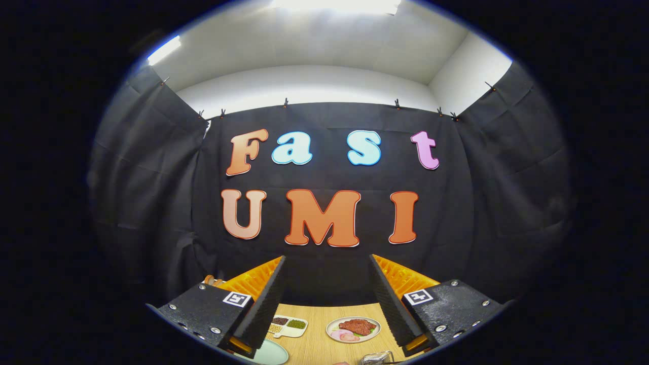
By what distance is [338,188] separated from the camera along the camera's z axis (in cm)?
80.9

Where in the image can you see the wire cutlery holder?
(376, 358)

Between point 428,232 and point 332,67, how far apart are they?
1748 millimetres

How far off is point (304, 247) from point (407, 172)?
0.687 m

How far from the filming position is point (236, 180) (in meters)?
0.852

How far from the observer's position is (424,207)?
76.7 cm

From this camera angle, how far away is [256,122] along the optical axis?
925 mm

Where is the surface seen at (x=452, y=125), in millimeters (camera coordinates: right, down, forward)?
(816, -486, 799)

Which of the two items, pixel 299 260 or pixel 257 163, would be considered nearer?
pixel 299 260

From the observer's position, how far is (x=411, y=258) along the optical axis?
2.377 feet

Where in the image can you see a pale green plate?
(268, 354)

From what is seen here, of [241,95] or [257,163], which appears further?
[241,95]

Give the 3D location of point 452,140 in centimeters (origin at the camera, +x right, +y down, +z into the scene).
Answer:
(77.1, -35.1, 79.5)

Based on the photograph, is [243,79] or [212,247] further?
[243,79]

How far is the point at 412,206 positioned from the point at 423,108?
1.067 m

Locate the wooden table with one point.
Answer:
(317, 340)

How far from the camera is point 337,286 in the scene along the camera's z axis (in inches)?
28.01

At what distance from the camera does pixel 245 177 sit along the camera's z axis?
85.1 cm

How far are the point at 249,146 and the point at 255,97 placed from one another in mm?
623

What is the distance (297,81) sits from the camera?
1.122 meters
